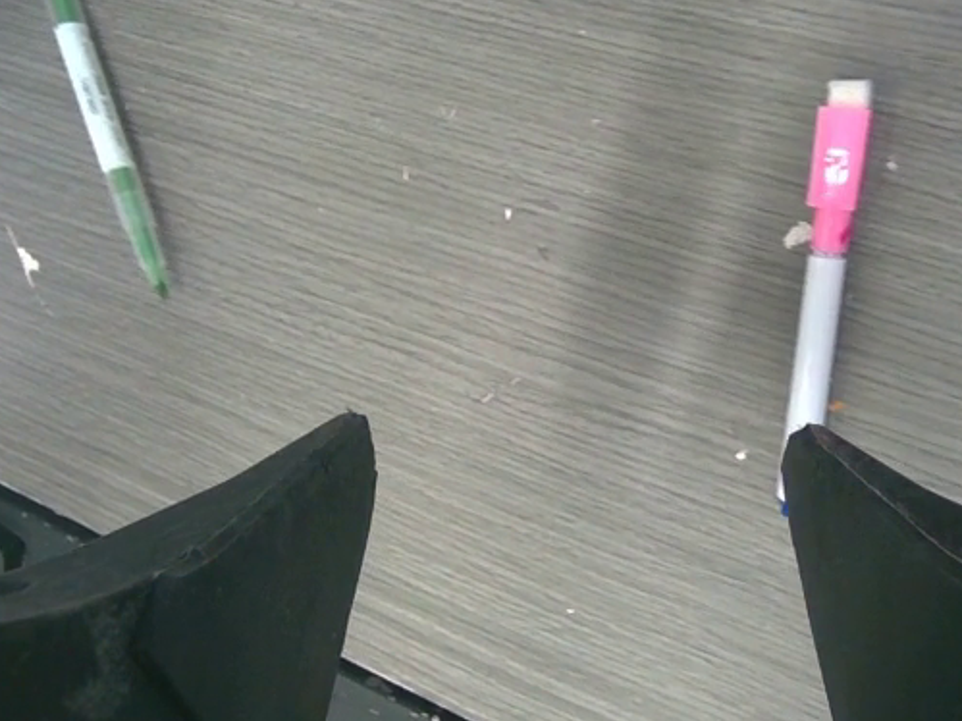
1. If you stood in front of the camera, facing it, which way, right or left, would you turn your head to look straight at the pink-capped pen @ (x=845, y=114)?
left
2. In the camera image, is it false that the green-capped pen @ (x=89, y=81) isn't on the pink-capped pen @ (x=845, y=114)'s left?
yes
